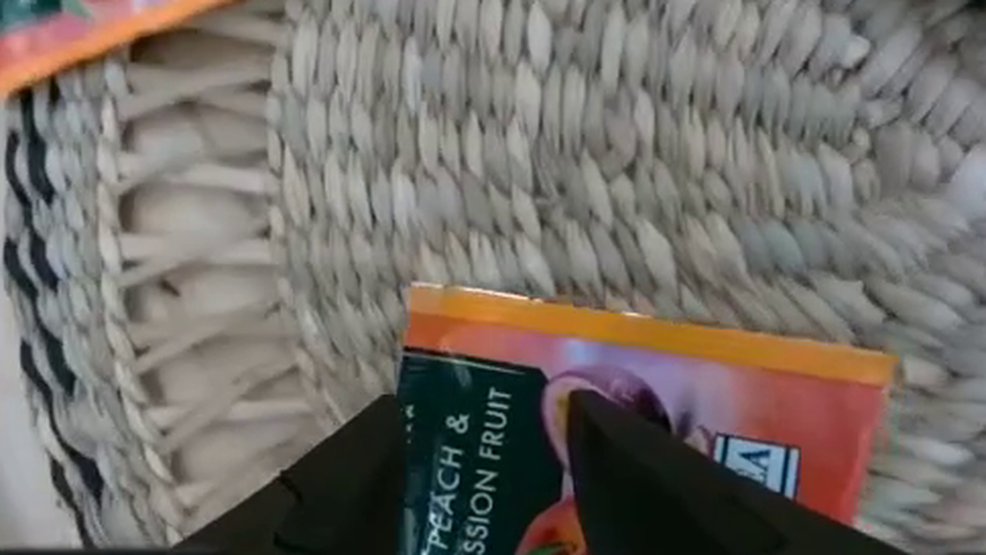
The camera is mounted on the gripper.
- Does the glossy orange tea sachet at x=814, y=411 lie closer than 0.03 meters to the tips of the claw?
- no
